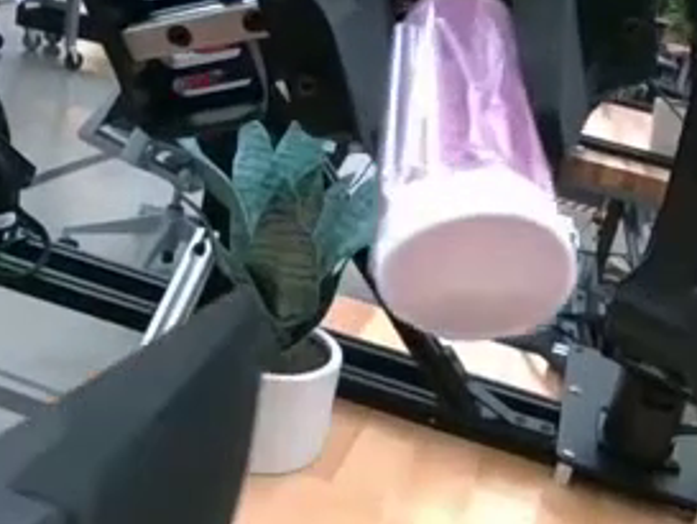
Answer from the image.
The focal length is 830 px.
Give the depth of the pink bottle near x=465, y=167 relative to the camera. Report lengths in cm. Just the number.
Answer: 11.3
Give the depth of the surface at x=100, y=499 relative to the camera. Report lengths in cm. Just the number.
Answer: 6.4
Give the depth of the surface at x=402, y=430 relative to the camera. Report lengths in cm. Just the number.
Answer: 66.1
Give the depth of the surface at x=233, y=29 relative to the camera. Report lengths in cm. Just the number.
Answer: 20.3
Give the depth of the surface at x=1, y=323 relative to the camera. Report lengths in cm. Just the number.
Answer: 230.2
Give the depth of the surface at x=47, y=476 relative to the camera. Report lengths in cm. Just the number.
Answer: 6.3
